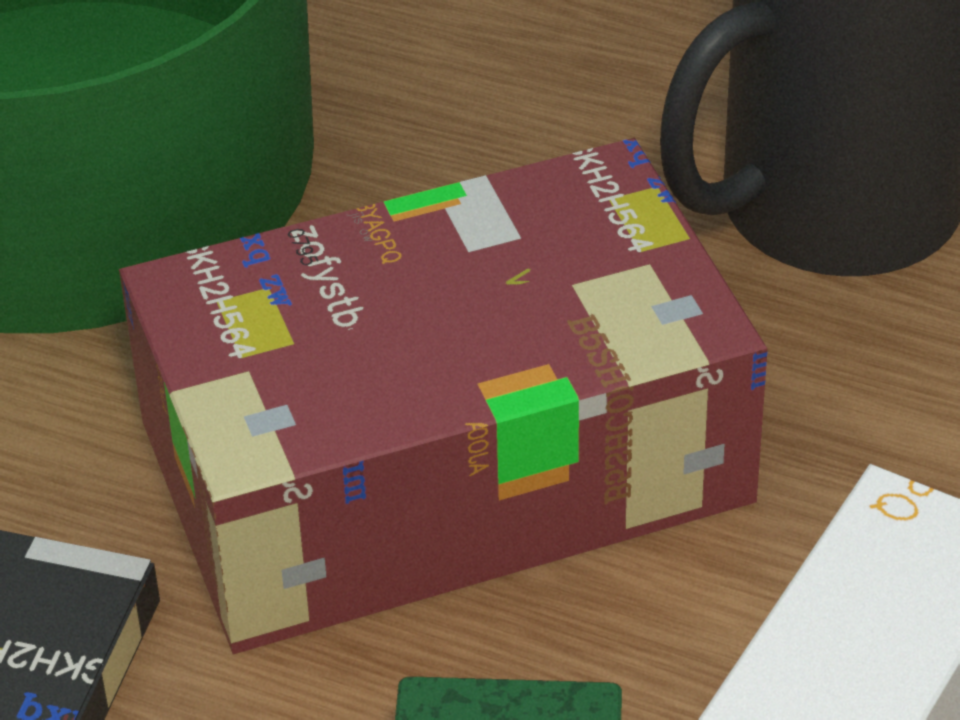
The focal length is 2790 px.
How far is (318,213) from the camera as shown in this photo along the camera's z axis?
895mm

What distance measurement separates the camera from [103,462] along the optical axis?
2.687ft

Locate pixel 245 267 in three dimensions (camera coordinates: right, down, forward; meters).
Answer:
(-0.066, -0.026, 0.784)

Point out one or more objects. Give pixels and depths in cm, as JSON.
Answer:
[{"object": "box", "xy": [443, 390], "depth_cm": 74.8}]

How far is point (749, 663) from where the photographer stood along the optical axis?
1.725ft

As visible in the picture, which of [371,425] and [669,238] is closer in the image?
[371,425]

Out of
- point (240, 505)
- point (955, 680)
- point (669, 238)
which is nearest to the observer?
point (955, 680)

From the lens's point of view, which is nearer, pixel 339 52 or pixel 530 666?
pixel 530 666

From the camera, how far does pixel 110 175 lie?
0.82m

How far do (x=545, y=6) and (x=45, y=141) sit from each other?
231 mm

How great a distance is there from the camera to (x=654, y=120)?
925 millimetres

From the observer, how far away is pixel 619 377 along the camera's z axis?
0.75m

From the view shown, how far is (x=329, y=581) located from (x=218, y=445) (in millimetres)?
53

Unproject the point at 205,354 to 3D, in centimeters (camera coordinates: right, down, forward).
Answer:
(-7.5, -0.2, 75.9)

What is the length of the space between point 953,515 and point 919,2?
0.920 ft

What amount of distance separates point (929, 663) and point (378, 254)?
0.30 metres

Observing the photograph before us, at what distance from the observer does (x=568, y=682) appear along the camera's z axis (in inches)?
27.96

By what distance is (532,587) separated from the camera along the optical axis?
2.563 ft
